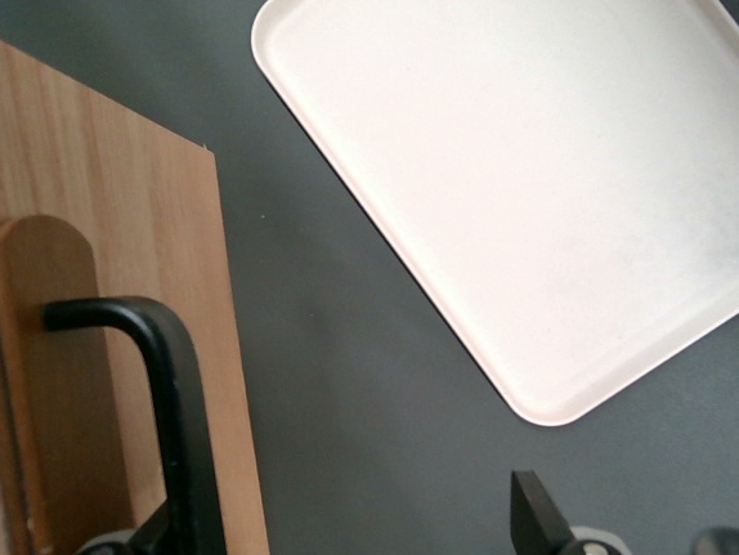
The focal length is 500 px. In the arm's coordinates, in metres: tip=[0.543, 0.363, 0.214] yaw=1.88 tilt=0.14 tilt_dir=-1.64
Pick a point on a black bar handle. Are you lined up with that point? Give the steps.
Black bar handle: at (160, 335)
Going straight down, the gripper lands at: (420, 355)
Error right in the image ≈ -0.037 m
Error up in the image ≈ 0.051 m
Image right, in the arm's axes = (cos(yaw), sin(yaw)) = (cos(1.88), sin(1.88)) = (-0.304, 0.953)
Image up, in the arm's axes = (-sin(yaw), cos(yaw)) = (-0.953, -0.304)
Move = error right · image right + error up · image up = -0.037 · (-0.304, 0.953) + 0.051 · (-0.953, -0.304) = (-0.037, -0.051) m
Target = tip + move = (0.543, 0.363) + (-0.037, -0.051) = (0.506, 0.312) m
Length of the move = √((-0.037)² + (-0.051)²) = 0.063 m
Lined up (within 0.02 m)? 0.063 ≥ 0.02, so no
